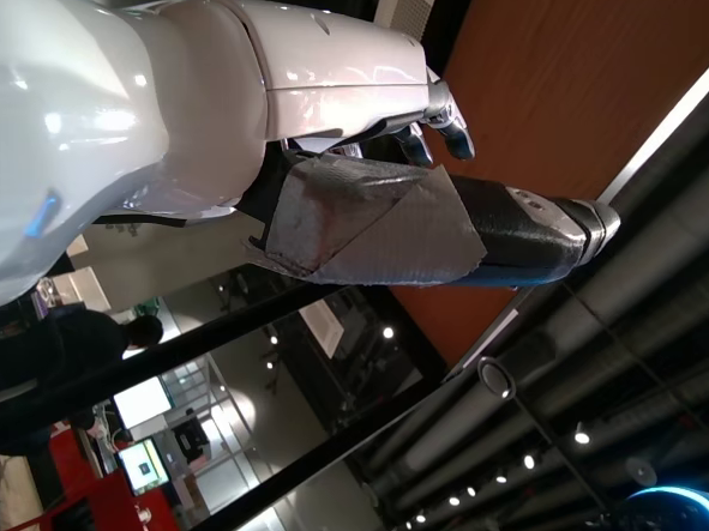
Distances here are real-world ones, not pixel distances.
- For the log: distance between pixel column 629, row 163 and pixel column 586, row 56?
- Approx. 11.2 centimeters
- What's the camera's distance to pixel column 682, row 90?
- Approx. 38.2 centimeters
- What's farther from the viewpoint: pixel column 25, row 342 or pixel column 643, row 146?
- Pixel column 25, row 342
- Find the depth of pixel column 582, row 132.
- Approx. 47.2 centimeters
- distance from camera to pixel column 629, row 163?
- Approx. 43.9 centimeters
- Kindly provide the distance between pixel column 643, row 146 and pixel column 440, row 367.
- Approx. 54.1 centimeters
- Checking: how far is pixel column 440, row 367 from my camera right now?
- Approx. 86.4 centimeters
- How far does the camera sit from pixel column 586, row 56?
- Approx. 44.7 centimeters
